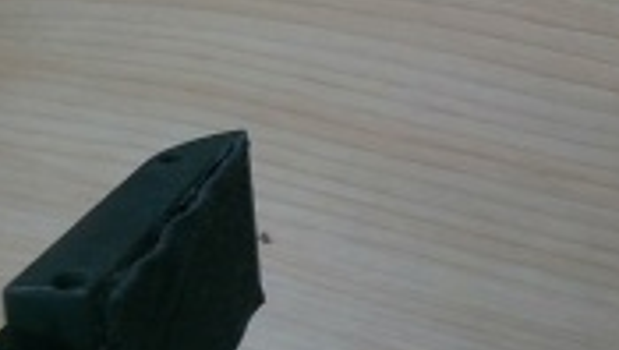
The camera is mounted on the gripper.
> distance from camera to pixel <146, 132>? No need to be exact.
The z-distance from the camera to pixel <146, 132> is 21 cm.
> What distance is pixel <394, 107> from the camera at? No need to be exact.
In this image, the depth of pixel <394, 107> is roughly 19 cm.
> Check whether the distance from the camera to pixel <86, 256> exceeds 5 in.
No
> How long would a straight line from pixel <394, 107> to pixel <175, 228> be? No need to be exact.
The distance separating pixel <394, 107> and pixel <175, 228> is roughly 12 cm.
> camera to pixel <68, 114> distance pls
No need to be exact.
The estimated depth of pixel <68, 114> from the camera is 22 cm.
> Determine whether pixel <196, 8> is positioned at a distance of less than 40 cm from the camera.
Yes
